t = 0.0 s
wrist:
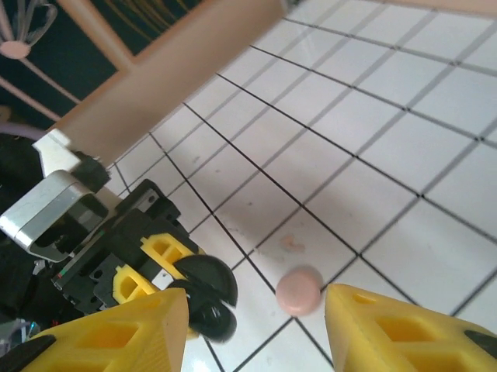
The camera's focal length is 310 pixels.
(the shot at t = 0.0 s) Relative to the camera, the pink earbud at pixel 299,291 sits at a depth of 334 millimeters.
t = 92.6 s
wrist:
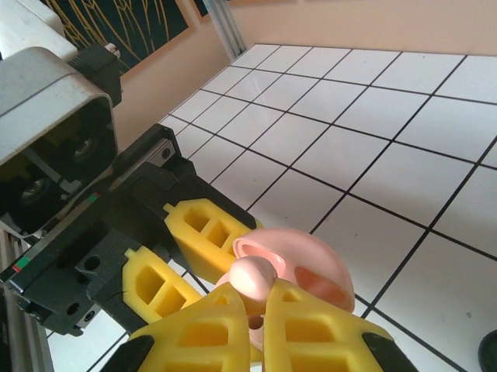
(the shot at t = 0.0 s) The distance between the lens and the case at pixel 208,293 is 173 millimeters.
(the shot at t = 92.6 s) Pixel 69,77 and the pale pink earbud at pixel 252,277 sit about 71 millimeters from each other.
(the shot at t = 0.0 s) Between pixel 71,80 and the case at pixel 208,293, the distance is 616 millimeters.
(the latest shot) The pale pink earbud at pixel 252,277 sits 83 millimeters from the camera.
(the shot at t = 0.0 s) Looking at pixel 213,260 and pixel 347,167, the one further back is pixel 347,167.
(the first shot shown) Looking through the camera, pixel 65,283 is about 197 millimeters away.
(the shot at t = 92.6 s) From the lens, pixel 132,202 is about 135 millimeters away.
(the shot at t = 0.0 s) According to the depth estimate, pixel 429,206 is 342 millimeters from the camera.
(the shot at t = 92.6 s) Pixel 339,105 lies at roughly 494 millimeters from the camera.
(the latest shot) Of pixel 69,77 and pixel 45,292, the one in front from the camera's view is pixel 69,77.
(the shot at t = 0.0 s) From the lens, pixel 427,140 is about 388 millimeters away.
